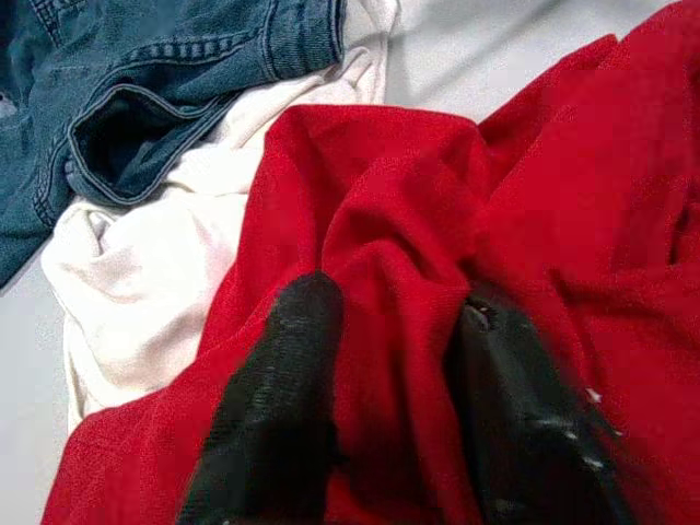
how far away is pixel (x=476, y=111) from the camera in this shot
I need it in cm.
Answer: 18.6 cm
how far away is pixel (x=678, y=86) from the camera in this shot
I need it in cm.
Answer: 11.0 cm
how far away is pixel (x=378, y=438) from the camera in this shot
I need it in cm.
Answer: 8.8 cm
